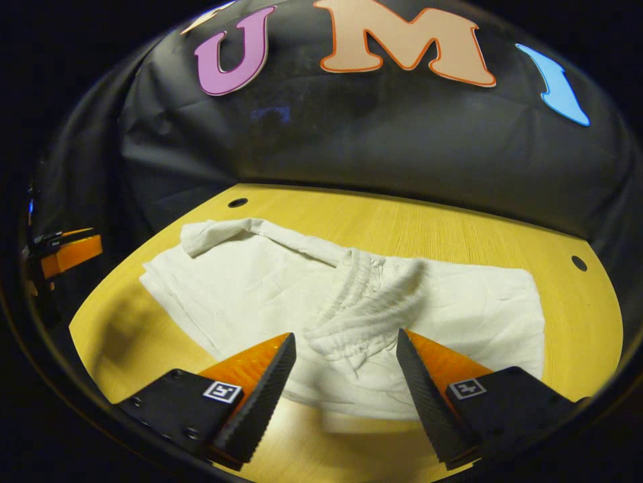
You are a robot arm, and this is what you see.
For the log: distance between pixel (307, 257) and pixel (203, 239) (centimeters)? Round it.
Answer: 21
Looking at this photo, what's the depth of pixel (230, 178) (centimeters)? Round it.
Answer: 67
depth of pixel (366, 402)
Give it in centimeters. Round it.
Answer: 14
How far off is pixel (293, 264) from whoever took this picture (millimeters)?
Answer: 319
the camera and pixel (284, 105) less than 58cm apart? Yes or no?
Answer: Yes
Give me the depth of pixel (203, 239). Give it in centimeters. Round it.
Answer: 36
